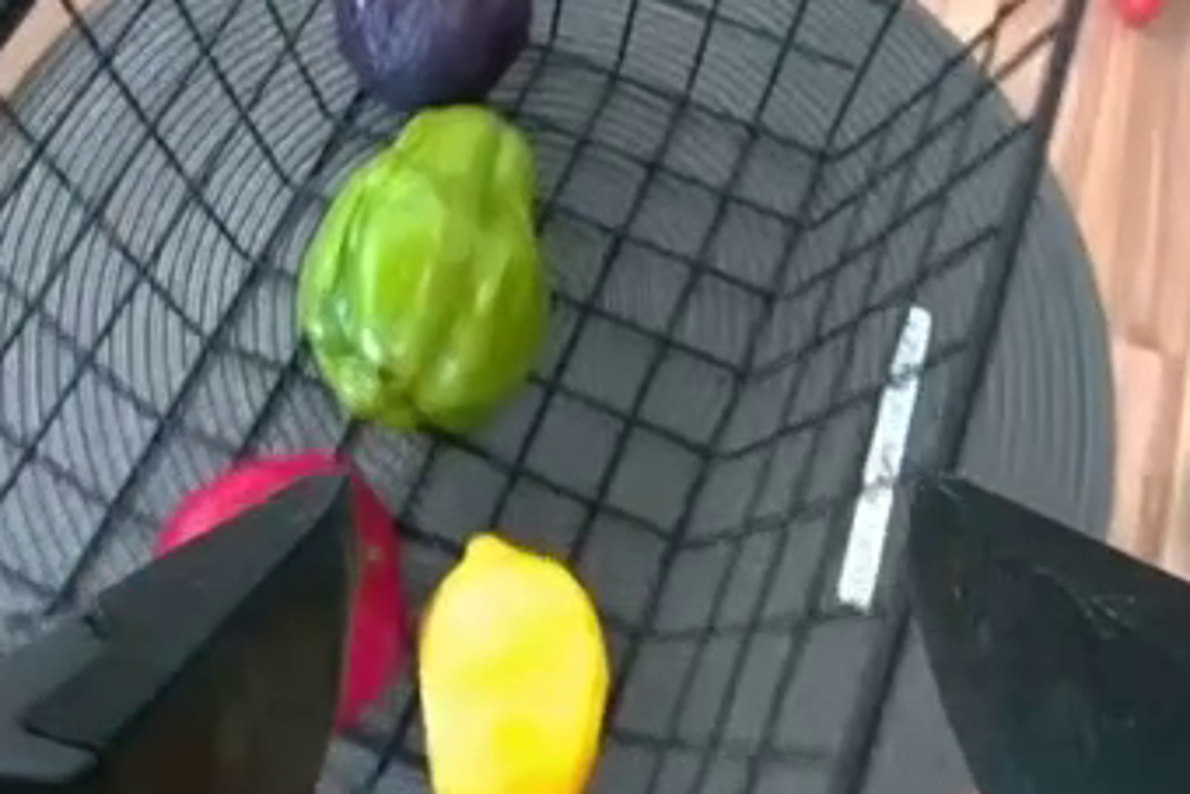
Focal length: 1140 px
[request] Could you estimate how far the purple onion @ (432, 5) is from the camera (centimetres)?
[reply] 32.9 centimetres.
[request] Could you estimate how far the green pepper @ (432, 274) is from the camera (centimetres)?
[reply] 28.9 centimetres.
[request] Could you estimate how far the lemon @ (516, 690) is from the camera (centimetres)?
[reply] 26.5 centimetres.
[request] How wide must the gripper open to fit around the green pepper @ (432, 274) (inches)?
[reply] 2.5 inches.
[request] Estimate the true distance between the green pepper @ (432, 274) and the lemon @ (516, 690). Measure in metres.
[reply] 0.104 metres.
